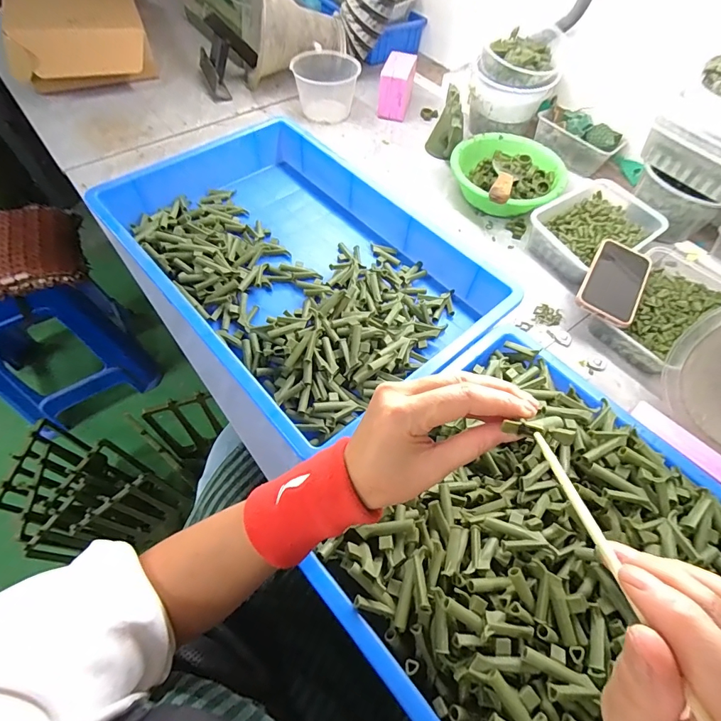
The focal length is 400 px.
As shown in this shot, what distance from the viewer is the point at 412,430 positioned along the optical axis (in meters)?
0.242

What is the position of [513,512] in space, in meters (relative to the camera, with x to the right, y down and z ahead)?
(0.150, 0.150, 0.384)

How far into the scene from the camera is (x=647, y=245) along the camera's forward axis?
0.675m

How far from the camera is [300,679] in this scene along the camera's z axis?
1.372 ft

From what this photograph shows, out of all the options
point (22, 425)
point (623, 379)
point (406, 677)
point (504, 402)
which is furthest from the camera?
point (22, 425)

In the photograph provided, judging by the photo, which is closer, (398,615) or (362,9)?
(398,615)

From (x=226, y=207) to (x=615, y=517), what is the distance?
708 millimetres

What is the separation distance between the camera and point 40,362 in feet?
4.664

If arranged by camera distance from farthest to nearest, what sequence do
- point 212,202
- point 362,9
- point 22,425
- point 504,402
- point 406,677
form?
point 22,425 → point 362,9 → point 212,202 → point 406,677 → point 504,402

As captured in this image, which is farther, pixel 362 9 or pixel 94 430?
pixel 94 430

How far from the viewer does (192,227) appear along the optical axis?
2.075ft

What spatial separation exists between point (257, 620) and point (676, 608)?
0.485m

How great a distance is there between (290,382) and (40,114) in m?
0.873

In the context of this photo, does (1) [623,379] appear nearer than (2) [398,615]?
No

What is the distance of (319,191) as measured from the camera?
0.756 m

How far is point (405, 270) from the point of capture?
0.641 m

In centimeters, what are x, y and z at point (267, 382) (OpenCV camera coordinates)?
(-12.1, 3.0, 51.7)

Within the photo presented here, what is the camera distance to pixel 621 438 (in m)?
0.415

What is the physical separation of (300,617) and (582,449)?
0.409 m

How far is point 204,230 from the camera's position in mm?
631

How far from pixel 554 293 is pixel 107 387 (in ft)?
4.191

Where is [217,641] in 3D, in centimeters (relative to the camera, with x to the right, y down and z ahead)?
(-14.3, 28.1, 38.6)

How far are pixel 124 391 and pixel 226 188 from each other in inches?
34.69
